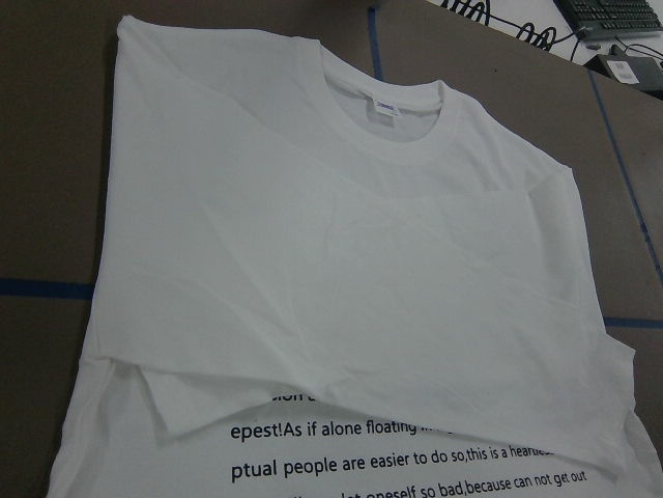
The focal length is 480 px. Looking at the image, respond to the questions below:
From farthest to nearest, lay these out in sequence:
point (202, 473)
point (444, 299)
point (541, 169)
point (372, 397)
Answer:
point (541, 169) → point (444, 299) → point (372, 397) → point (202, 473)

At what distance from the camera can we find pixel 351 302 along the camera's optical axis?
0.375m

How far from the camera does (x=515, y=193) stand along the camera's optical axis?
52.8cm

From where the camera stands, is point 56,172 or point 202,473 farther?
point 56,172

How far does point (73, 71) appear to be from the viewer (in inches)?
13.47

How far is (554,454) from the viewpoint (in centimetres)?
41.1

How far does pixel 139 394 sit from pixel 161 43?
0.891 ft

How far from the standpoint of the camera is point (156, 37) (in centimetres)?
38.5

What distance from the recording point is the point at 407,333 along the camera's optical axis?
38.8 centimetres

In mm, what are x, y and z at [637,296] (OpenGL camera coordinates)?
(359, -52, -565)

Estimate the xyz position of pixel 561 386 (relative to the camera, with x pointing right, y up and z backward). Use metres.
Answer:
(0.211, -0.124, -0.442)

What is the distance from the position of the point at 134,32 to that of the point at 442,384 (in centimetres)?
36.9

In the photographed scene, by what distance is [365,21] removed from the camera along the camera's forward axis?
0.520 metres

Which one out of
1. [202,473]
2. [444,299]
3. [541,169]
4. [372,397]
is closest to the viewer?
[202,473]

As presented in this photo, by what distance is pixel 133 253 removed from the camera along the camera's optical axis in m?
0.311

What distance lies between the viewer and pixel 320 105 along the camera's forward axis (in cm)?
44.2

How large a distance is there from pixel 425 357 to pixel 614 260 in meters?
0.328

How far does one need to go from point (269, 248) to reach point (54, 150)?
0.512 ft

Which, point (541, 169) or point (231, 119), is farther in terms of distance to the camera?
point (541, 169)

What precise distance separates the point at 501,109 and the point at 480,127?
6.0cm

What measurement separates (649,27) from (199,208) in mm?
1315

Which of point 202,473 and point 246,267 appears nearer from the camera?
point 202,473

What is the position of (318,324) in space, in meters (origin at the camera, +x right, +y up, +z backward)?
(-0.010, -0.053, -0.353)
